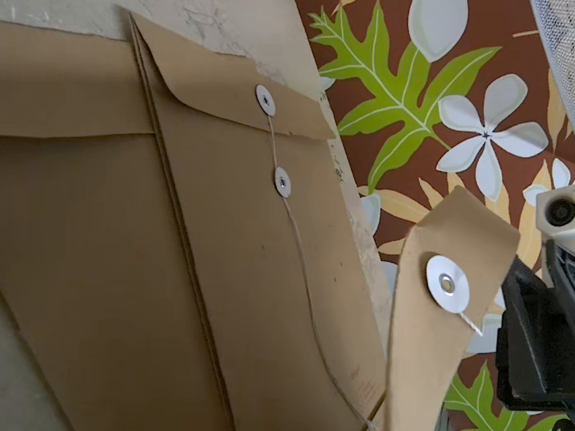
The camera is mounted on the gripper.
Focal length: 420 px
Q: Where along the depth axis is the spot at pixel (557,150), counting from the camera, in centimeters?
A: Approximately 46.7 centimeters.
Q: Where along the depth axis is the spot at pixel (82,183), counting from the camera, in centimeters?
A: Approximately 21.3 centimeters.
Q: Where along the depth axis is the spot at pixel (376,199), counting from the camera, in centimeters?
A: Approximately 60.0 centimeters.
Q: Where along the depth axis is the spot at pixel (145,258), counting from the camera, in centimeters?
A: Approximately 22.9 centimeters.
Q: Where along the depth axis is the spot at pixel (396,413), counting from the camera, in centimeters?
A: Approximately 9.1 centimeters.
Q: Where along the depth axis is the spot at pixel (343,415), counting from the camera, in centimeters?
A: Approximately 34.0 centimeters.
